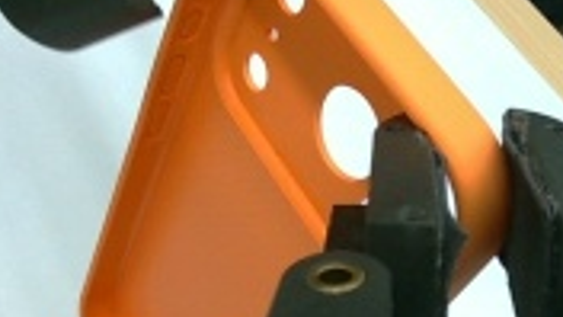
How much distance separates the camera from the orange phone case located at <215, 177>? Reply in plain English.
The distance from the camera to the orange phone case located at <215, 177> comes out to 13.9 cm.
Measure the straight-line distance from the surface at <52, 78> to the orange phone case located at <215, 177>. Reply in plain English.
The distance separating the surface at <52, 78> and the orange phone case located at <215, 177> is roughly 22.2 cm.
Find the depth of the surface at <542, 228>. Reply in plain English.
The distance from the camera to the surface at <542, 228> is 7.1 cm.
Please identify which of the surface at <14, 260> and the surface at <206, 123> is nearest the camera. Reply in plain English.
Of the surface at <14, 260> and the surface at <206, 123>, the lower depth value goes to the surface at <206, 123>.
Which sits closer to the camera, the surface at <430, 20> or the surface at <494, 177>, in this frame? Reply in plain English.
Looking at the surface at <430, 20> and the surface at <494, 177>, the camera sits closer to the surface at <494, 177>.
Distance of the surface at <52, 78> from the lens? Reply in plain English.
Judging by eye, the surface at <52, 78> is 33.8 cm from the camera.
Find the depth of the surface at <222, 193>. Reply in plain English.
Seen from the camera, the surface at <222, 193> lies at a depth of 13.9 cm.
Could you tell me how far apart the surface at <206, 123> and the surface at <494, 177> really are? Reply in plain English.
Straight-line distance, the surface at <206, 123> to the surface at <494, 177>: 6.6 cm.
